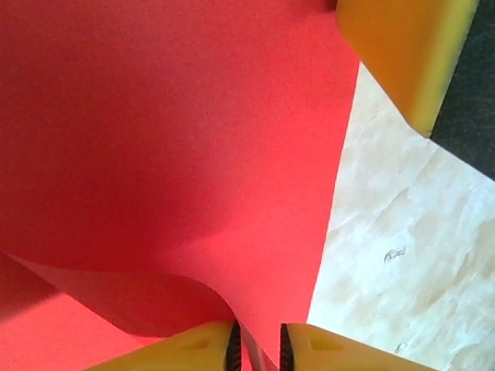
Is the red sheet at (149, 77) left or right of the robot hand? Left.
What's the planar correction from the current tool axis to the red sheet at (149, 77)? 2.4 cm to the left and 5.3 cm up.
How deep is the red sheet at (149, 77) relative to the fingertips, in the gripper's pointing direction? 2.2 cm.
